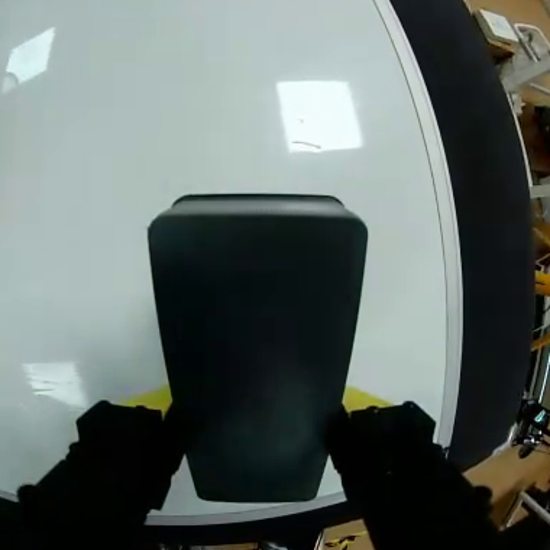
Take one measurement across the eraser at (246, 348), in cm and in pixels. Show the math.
Real size ≈ 4.9 cm
Edge pixels: (162, 348), (352, 348)
Apparent size = 352 - 162 = 190 px
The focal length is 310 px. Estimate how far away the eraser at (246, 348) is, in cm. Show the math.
Distance from the camera = focal length · real size / apparent size = 310 · 4.9 / 190 = 8.0 cm
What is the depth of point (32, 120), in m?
0.160
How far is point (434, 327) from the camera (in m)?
0.193
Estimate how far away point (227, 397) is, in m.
0.080
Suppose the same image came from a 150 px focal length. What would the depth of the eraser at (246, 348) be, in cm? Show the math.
Distance from the camera = focal length · real size / apparent size = 150 · 4.9 / 190 = 3.9 cm
